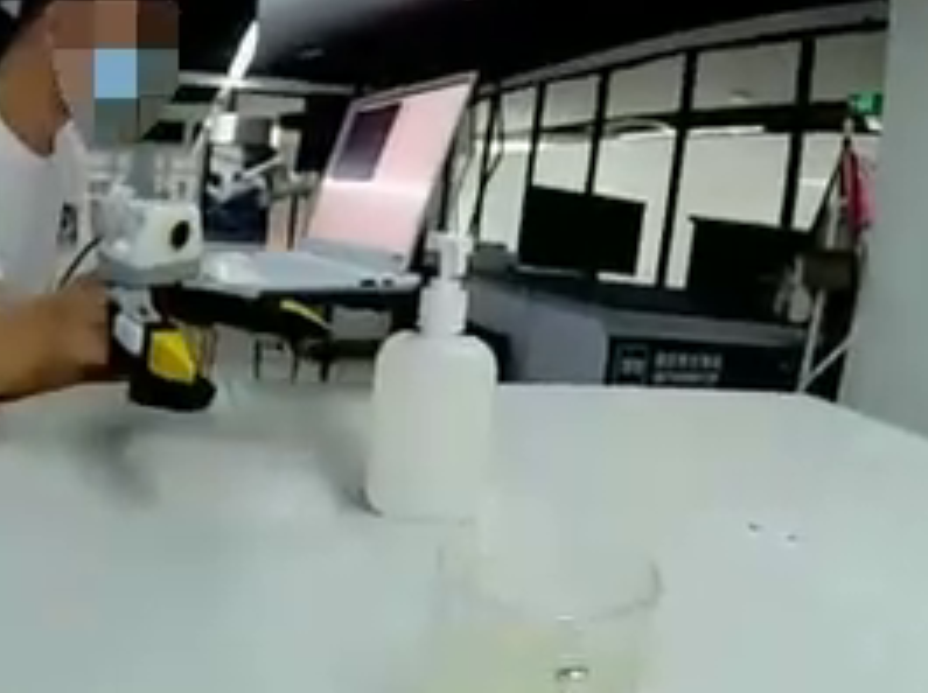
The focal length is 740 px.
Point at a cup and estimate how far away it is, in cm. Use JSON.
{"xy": [541, 631], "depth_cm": 22.0}
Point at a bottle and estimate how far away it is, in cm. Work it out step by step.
Pixel: (425, 432)
Edges: (378, 373), (496, 383)
Apparent size = sqrt((496 - 378)^2 + (383 - 373)^2) = 118 px
Real size: about 7.9 cm
Depth = focal length * real size / apparent size = 740 * 7.9 / 118 = 49.5 cm
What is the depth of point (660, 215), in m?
4.255
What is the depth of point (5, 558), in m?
0.332
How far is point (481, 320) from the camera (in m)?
3.017
